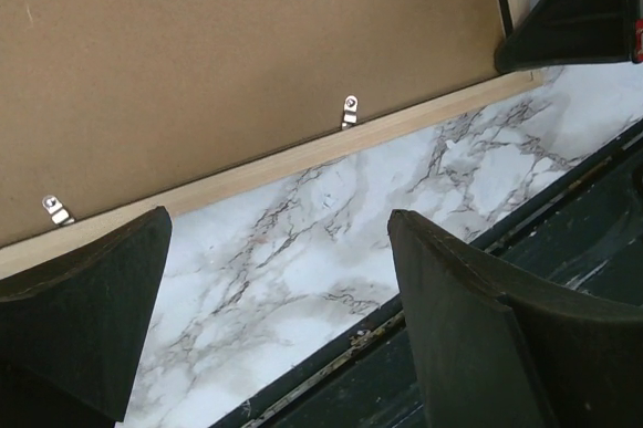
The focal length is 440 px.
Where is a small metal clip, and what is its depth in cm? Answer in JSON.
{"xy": [56, 209], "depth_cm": 24.2}
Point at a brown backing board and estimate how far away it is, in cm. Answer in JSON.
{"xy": [142, 45], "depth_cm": 23.9}
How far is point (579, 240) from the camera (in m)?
0.34
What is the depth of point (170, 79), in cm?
24.5
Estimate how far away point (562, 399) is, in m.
0.06
